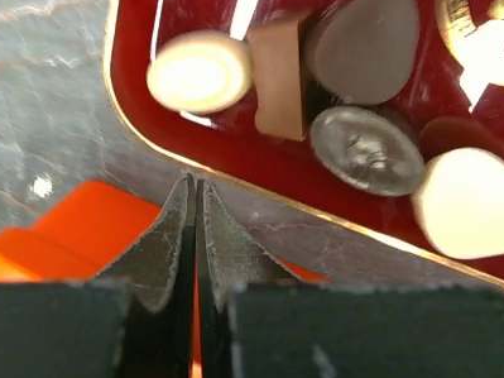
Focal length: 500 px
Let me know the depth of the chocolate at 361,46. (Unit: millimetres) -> Estimated at 136 millimetres.
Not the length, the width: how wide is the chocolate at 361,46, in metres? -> Around 0.032 metres, I'd say.
